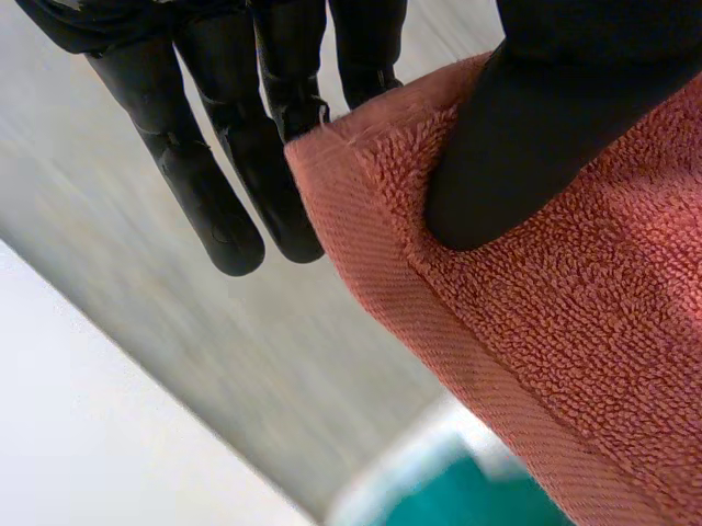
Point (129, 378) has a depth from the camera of 0.523 metres.
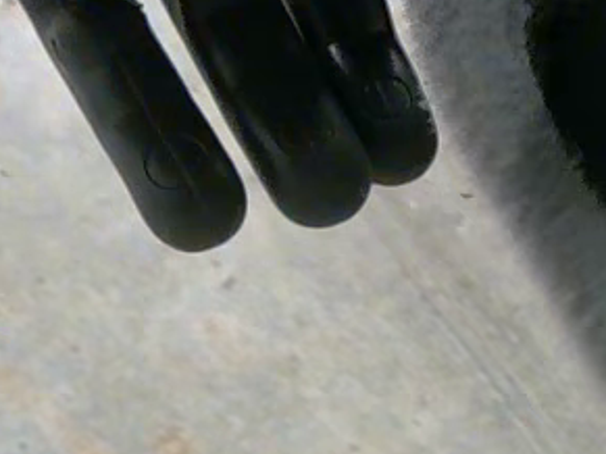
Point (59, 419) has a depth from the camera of 0.674 metres.
